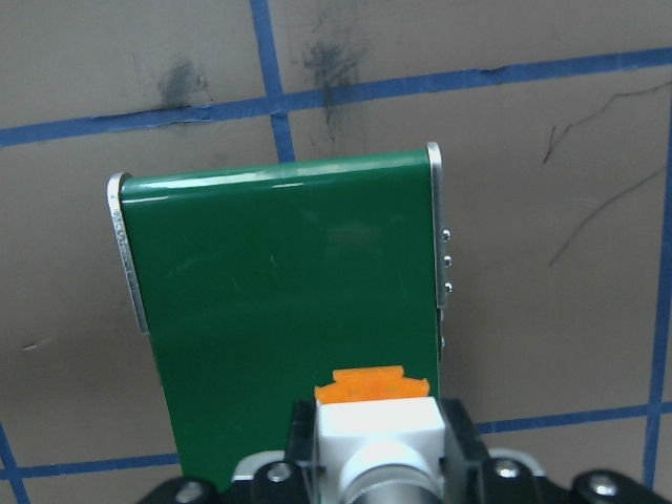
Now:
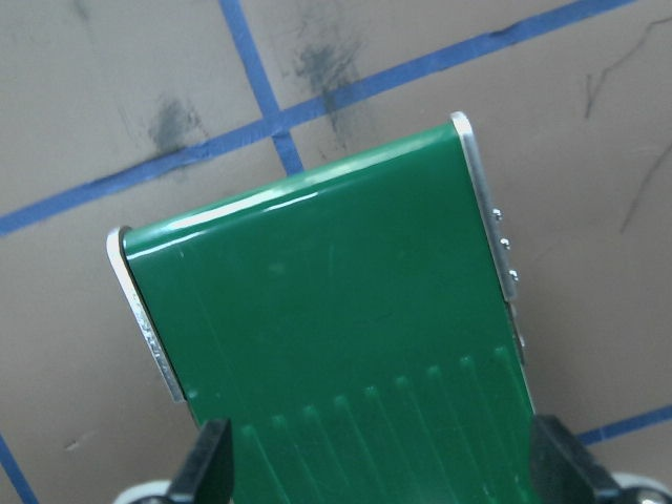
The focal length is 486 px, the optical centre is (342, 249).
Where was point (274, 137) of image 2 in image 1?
[273, 116]
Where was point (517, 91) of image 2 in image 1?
[492, 127]
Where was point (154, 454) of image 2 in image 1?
[107, 370]
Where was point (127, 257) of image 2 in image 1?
[123, 201]
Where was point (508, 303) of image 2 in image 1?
[439, 310]
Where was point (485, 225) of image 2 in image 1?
[435, 243]
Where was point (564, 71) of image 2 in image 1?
[535, 119]
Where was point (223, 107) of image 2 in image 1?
[231, 78]
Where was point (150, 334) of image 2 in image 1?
[131, 272]
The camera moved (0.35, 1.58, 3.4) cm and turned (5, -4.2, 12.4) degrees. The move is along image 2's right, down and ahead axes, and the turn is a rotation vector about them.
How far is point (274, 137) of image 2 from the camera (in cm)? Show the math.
Same point in image 1: (273, 116)
Lens distortion: small
With the camera's turn undone = (273, 116) rotated by (-5, 4.2, -12.4) degrees = (288, 175)
Parallax in y = 175 - 137 = 38 px
Pixels from centre = 175 - 249 = -74 px
Depth = (focal length * move down - pixels from centre * move ahead) / parallax = (486 * 1.58 - (-74) * 3.4) / 38 = (767.88 - (-251.6)) / 38 = 1019.48 / 38 = 26.8 cm
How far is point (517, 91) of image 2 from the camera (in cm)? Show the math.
Same point in image 1: (492, 127)
Lens distortion: small
With the camera's turn undone = (492, 127) rotated by (-5, 4.2, -12.4) degrees = (503, 136)
Parallax in y = 136 - 91 = 45 px
Pixels from centre = 136 - 249 = -113 px
Depth = (focal length * move down - pixels from centre * move ahead) / parallax = (486 * 1.58 - (-113) * 3.4) / 45 = (767.88 - (-384.2)) / 45 = 1152.08 / 45 = 25.6 cm
